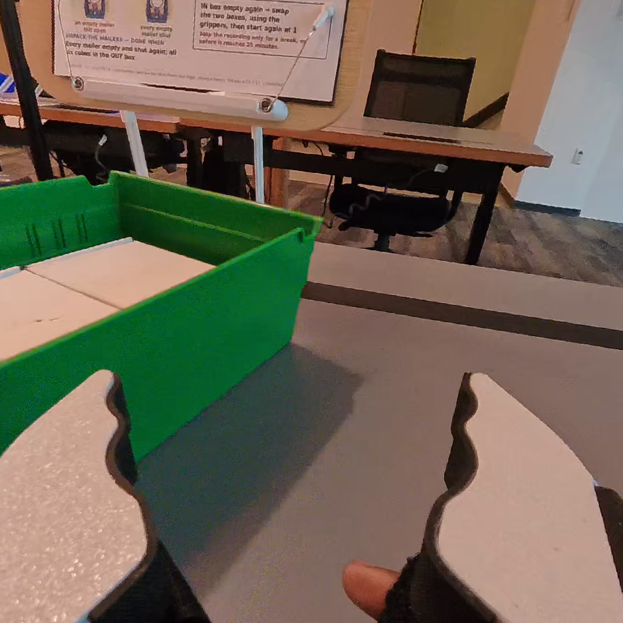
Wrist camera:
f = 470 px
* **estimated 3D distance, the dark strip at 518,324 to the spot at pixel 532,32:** 5652 mm
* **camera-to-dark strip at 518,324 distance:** 483 mm
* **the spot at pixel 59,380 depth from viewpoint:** 181 mm
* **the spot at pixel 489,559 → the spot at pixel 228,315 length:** 233 mm
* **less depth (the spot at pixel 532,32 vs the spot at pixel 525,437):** the spot at pixel 525,437
